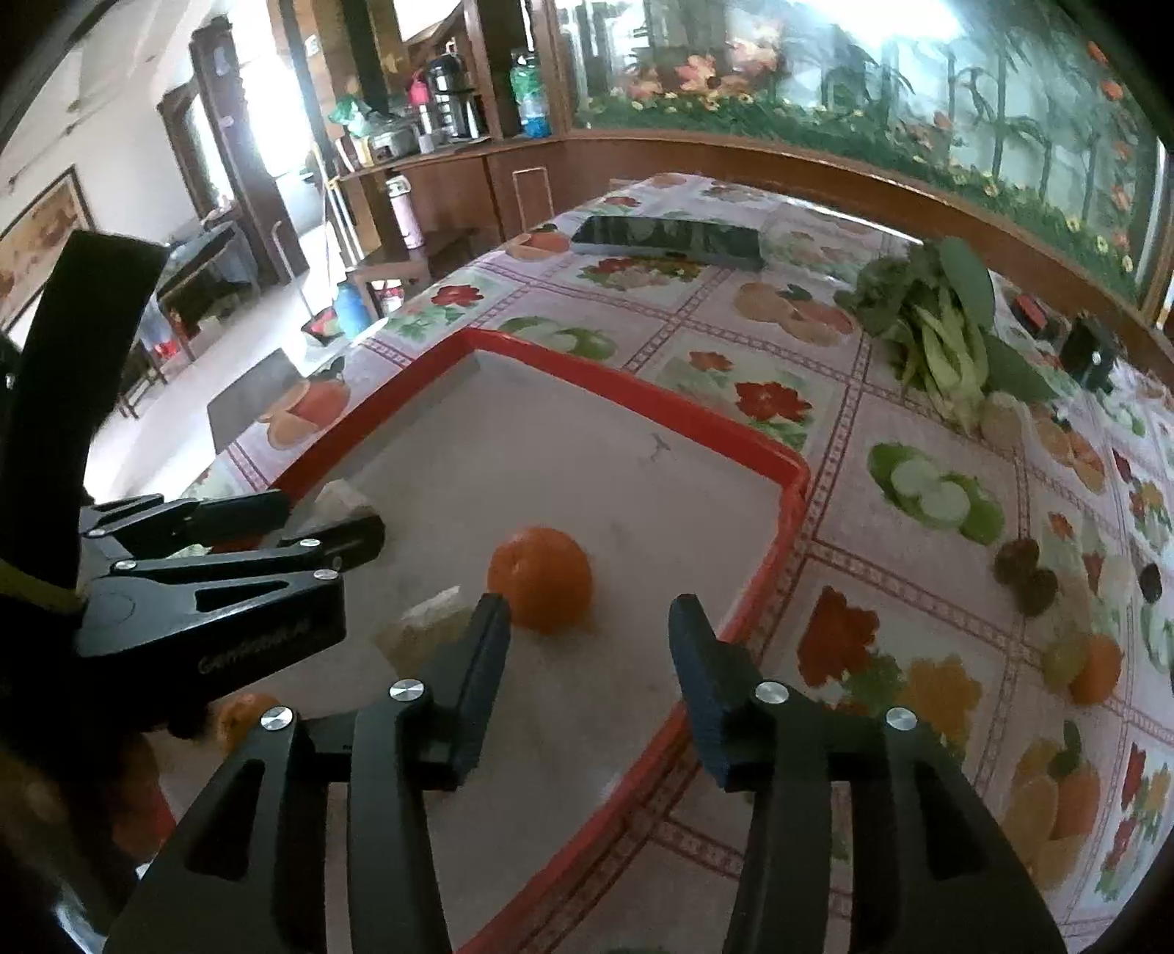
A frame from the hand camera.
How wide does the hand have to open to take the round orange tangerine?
My estimate is 0.037 m.
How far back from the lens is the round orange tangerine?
Somewhere near 0.142 m.
